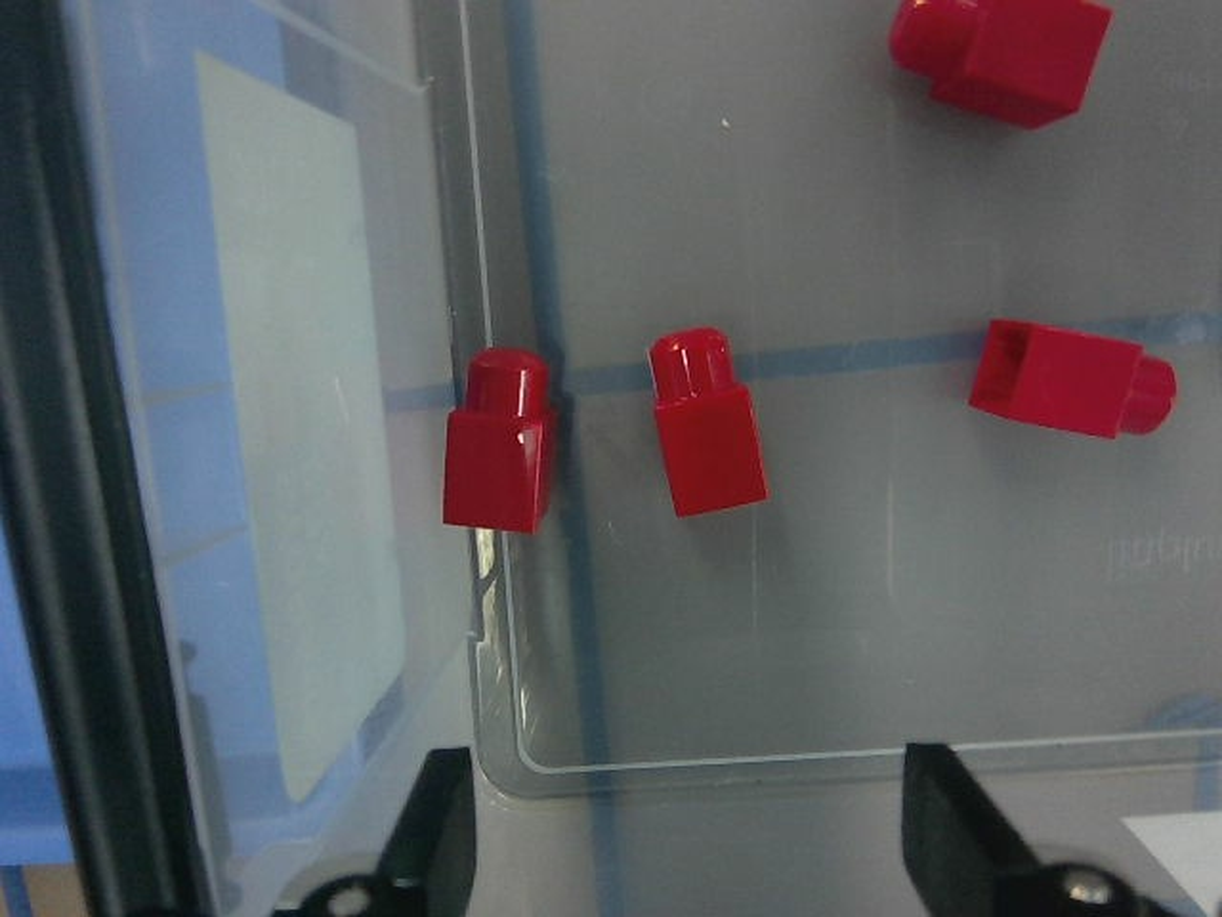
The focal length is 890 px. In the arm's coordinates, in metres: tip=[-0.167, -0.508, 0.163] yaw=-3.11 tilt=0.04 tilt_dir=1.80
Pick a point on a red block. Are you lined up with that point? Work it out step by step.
Red block: pixel (701, 411)
Where the gripper would land: (649, 549)
Error right in the image ≈ 0.016 m
Error up in the image ≈ 0.054 m
Image right, in the arm's axes = (cos(yaw), sin(yaw)) = (cos(-3.11), sin(-3.11)) = (-1.000, -0.032)
Image up, in the arm's axes = (-sin(yaw), cos(yaw)) = (0.032, -1.000)
Move = error right · image right + error up · image up = 0.016 · (-1.000, -0.032) + 0.054 · (0.032, -1.000) = (-0.014, -0.055) m
Goal = tip + move = (-0.167, -0.508) + (-0.014, -0.055) = (-0.181, -0.563) m
Length of the move = √((-0.014)² + (-0.055)²) = 0.057 m
Lined up (within 0.02 m)? 0.057 ≥ 0.02, so no
